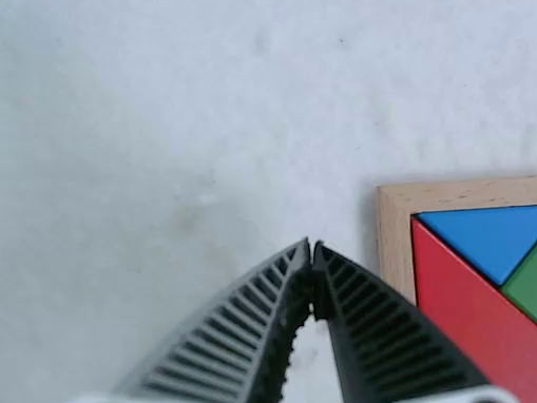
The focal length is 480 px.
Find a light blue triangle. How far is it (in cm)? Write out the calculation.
Position in the image: (496, 237)
Edge pixels: (490, 209), (495, 283)
Size in the image = sqrt((495 - 490)^2 + (283 - 209)^2) = 74 px
Physical size ≈ 2.3 cm
Depth = focal length * physical size / size in the image = 480 * 2.3 / 74 = 14.9 cm
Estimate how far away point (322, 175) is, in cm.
16.0
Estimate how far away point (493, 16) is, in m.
0.17
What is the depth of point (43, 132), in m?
0.16
